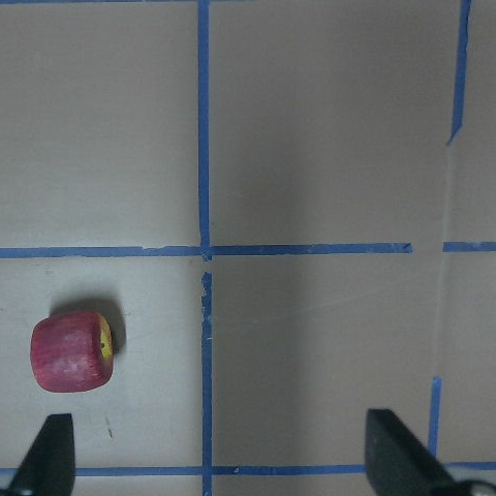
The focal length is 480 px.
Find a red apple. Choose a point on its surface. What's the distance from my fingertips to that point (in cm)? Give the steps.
Where the fingertips would meet: pixel (216, 421), depth ≈ 16.0 cm
Red apple: pixel (71, 343), depth ≈ 42.6 cm
Ahead = object depth - fingertip depth = 42.6 - 16.0 = 26.6 cm
Right of the fingertips ≈ -10.8 cm
Down from the fingertips ≈ 2.6 cm
Distance = sqrt(ahead^2 + right^2 + down^2) = sqrt(26.6^2 + (-10.8)^2 + 2.6^2) = 28.8 cm
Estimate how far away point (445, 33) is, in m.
0.448
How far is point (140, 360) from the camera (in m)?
0.497
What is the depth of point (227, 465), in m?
0.513
